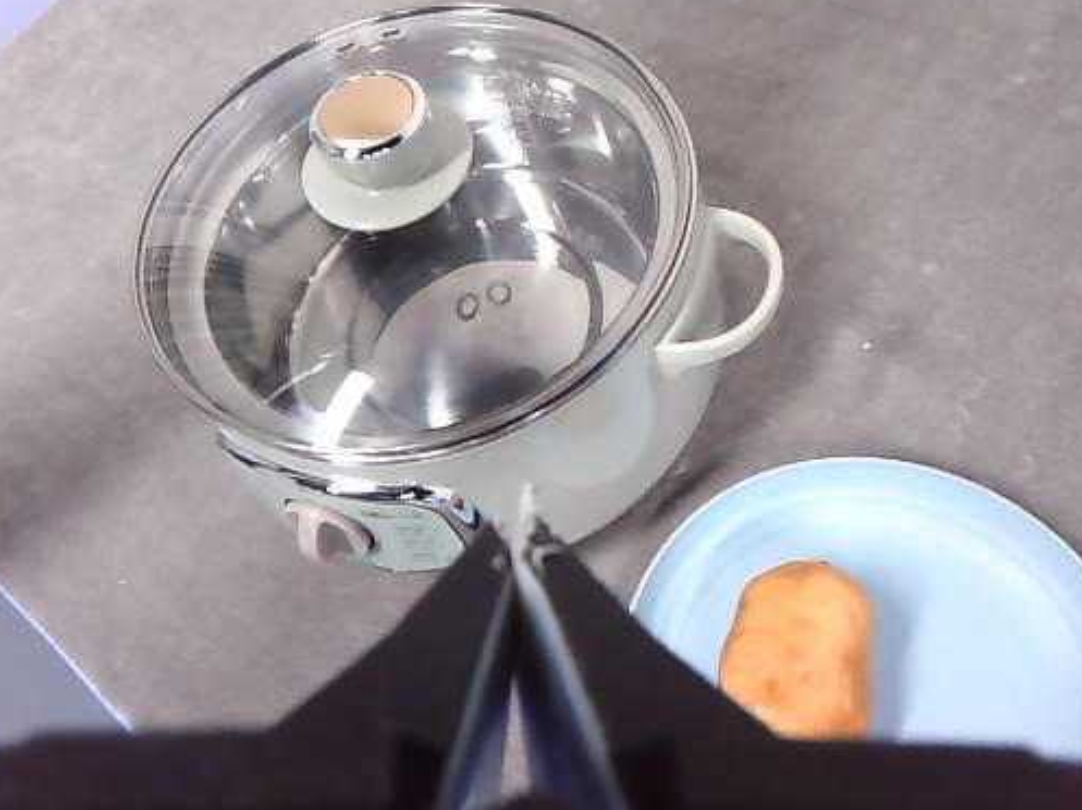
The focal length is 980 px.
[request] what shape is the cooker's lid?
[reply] round, like a circle
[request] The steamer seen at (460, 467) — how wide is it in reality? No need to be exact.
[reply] 0.23 metres
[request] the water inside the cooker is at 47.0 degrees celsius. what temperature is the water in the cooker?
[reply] the water is at 47.0 degrees celsius.
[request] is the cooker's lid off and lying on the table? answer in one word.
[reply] no
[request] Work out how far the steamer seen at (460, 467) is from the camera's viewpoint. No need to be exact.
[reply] 0.37 metres
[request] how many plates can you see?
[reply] there is one plate.
